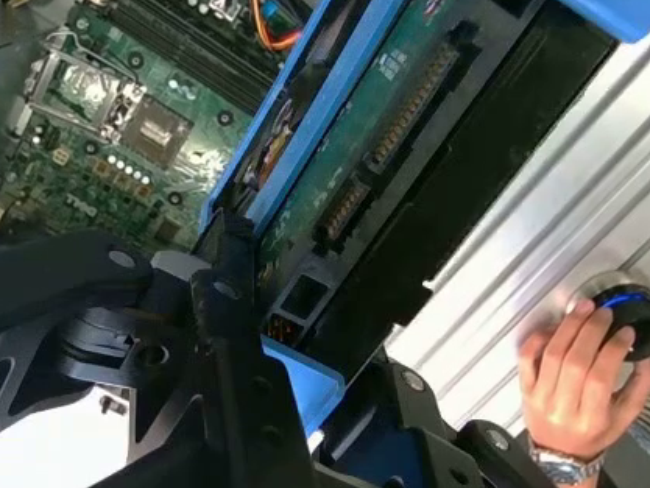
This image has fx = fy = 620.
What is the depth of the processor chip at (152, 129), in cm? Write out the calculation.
Actual size ≈ 4.1 cm
Edges: (132, 118), (181, 146)
Size in the image = √((181 - 132)² + (146 - 118)²) = 56 px
Distance = focal length × actual size / size in the image = 620 × 4.1 / 56 = 45.4 cm
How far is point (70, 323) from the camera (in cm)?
10.8
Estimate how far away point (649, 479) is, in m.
1.69
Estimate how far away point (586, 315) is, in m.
0.51
